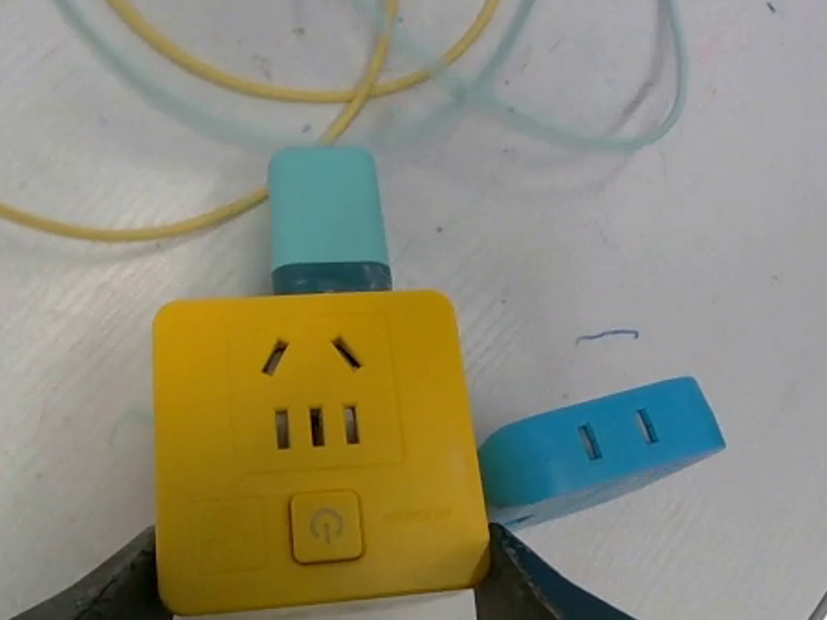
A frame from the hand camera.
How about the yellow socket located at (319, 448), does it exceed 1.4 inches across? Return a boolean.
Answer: true
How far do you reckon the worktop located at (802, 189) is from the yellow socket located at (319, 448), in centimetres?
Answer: ~22.8 centimetres
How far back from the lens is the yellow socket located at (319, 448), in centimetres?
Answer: The yellow socket located at (319, 448) sits about 13.1 centimetres away.
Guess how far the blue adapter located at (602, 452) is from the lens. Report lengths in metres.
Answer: 0.139 metres from the camera.
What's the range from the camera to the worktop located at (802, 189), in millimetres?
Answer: The depth is 258 millimetres.
